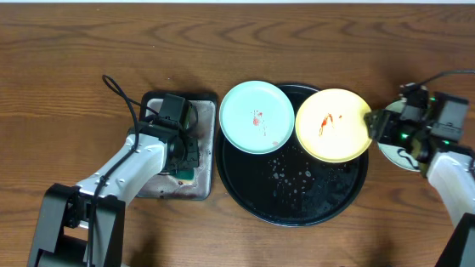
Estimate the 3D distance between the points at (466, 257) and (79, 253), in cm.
44.1
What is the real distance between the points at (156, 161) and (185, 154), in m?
0.19
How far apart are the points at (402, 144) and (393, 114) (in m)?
0.06
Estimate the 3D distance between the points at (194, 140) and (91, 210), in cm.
36.8
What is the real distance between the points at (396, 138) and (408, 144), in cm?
3.1
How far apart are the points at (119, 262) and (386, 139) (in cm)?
56.6
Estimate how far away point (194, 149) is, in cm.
81.8
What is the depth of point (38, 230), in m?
0.45
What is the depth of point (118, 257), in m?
0.48
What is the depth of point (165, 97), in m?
0.71
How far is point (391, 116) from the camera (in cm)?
77.2
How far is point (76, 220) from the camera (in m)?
0.49
